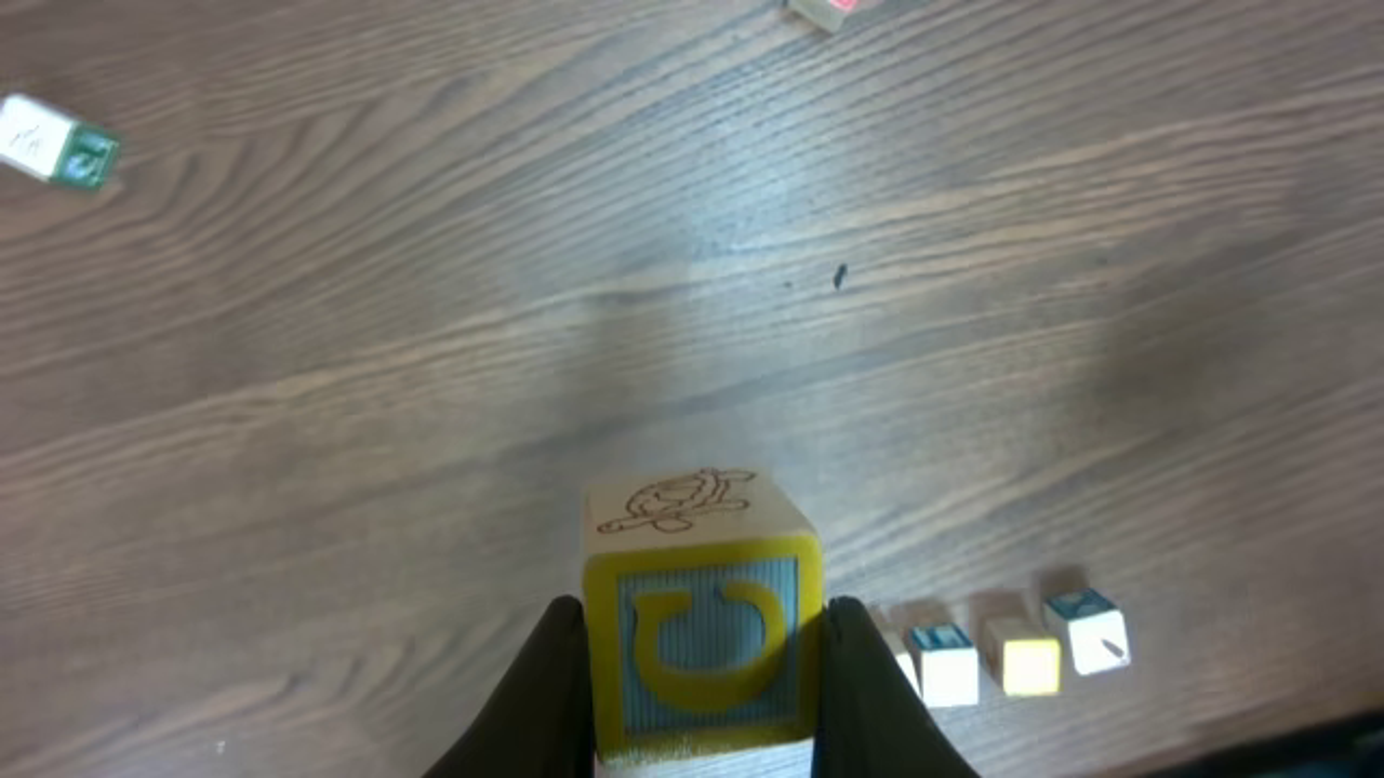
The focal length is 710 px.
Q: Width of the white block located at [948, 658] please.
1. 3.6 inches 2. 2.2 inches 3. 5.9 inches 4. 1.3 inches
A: 4
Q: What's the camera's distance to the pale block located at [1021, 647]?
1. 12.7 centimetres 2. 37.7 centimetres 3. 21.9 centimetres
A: 2
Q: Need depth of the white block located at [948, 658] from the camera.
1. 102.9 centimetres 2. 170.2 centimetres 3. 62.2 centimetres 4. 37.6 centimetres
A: 4
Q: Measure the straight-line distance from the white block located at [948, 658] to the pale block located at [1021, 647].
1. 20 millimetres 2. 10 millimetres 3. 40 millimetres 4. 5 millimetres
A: 3
